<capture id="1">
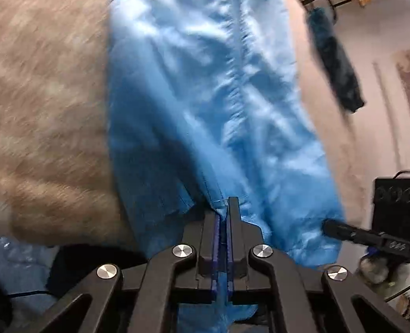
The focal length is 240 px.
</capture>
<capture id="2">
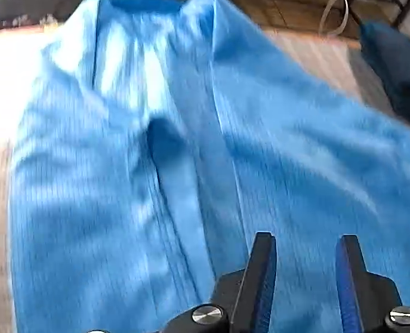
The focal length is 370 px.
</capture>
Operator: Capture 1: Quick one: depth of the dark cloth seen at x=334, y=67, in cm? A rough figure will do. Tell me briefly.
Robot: Roughly 58 centimetres.
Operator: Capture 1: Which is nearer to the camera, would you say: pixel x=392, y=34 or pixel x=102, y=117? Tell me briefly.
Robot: Looks like pixel x=102, y=117.
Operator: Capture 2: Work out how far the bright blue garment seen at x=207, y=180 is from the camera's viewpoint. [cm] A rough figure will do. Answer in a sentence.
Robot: I'd estimate 37 centimetres.
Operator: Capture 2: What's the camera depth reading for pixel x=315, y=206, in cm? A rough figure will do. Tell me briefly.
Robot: About 37 centimetres from the camera.
